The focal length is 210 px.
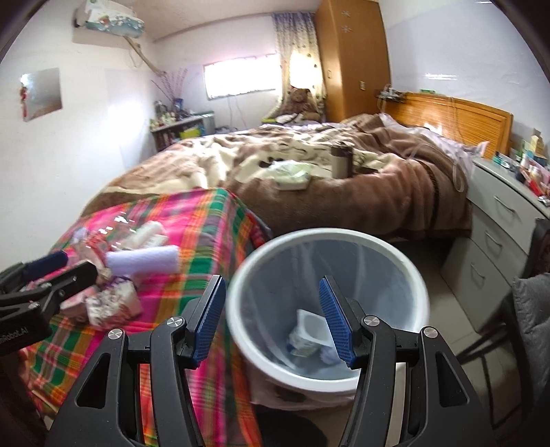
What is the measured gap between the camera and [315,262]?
34.3cm

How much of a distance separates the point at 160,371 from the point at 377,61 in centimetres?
239.5

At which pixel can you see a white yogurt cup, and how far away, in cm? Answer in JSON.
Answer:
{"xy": [309, 326], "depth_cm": 29.5}

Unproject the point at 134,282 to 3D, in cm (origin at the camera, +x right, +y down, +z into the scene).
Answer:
(-19.5, 7.9, 25.5)

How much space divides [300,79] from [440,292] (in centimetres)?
258.6

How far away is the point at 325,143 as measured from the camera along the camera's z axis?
33.61 inches

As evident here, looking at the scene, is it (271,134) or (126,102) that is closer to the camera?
(271,134)

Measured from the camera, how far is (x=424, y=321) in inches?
6.45

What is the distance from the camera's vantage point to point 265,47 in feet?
6.39

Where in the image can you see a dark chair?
(529, 316)

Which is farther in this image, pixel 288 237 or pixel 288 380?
pixel 288 237

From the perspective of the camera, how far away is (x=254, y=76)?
218.7cm

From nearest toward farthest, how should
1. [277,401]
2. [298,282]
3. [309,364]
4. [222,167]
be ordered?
[277,401], [309,364], [298,282], [222,167]

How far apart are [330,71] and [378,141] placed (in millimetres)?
1400

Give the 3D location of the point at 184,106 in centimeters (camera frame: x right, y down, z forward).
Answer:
(-114.0, -162.9, 234.7)

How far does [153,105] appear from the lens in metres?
2.07

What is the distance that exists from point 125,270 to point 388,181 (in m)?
0.72

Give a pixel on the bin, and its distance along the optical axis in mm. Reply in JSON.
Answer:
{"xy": [240, 275], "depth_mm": 266}

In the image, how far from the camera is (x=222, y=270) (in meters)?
0.31

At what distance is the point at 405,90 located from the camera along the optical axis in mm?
1306
